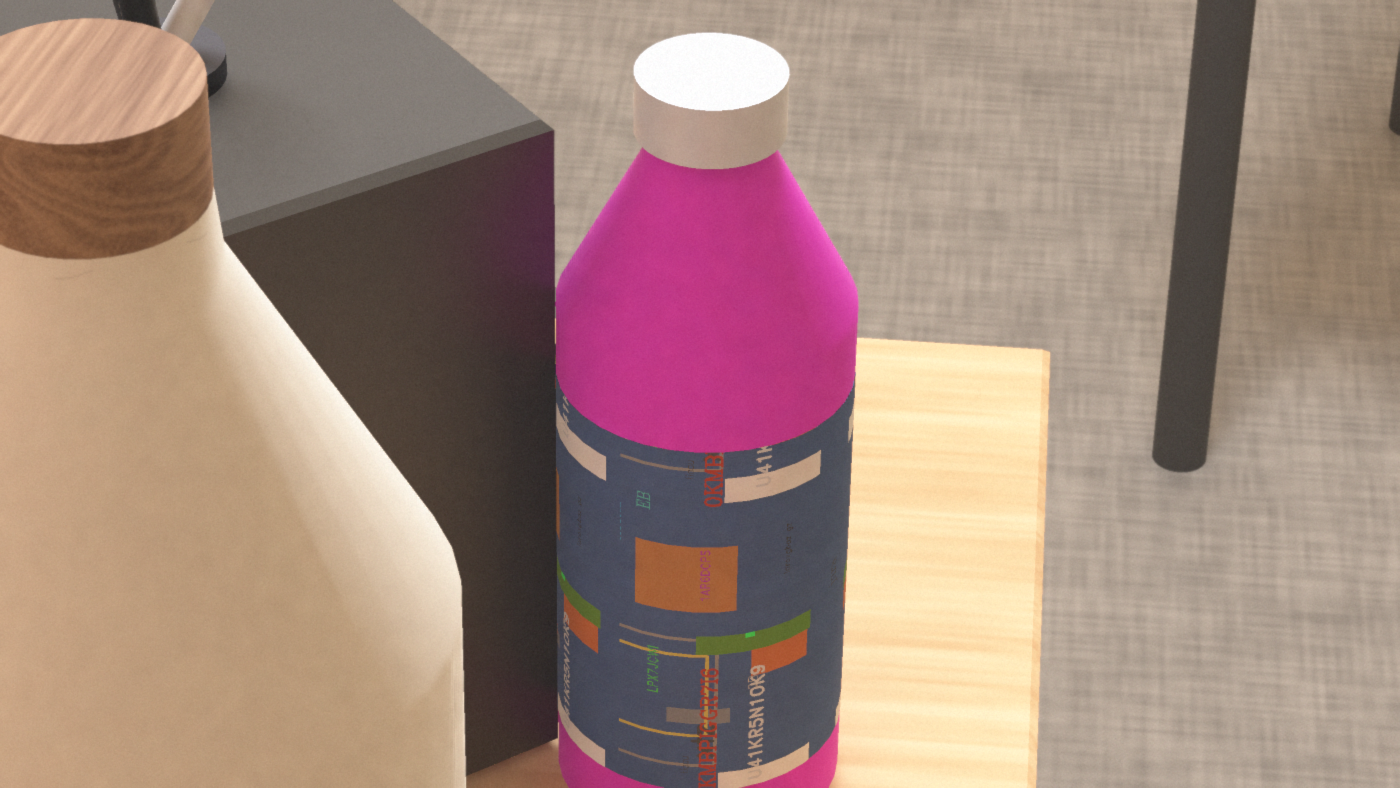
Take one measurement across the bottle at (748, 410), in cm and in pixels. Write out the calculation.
Physical size ≈ 6.0 cm
Edges: (556, 410), (853, 410)
Apparent size = 853 − 556 = 297 px
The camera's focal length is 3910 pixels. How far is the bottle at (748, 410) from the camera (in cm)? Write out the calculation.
Depth = focal length × physical size ÷ apparent size = 3910 × 6.0 ÷ 297 = 79.0 cm
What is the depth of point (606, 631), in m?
0.801
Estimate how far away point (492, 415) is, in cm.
79.1
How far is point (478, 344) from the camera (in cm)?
77.9
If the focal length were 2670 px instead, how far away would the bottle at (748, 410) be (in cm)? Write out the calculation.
Depth = focal length × physical size ÷ apparent size = 2670 × 6.0 ÷ 297 = 53.9 cm
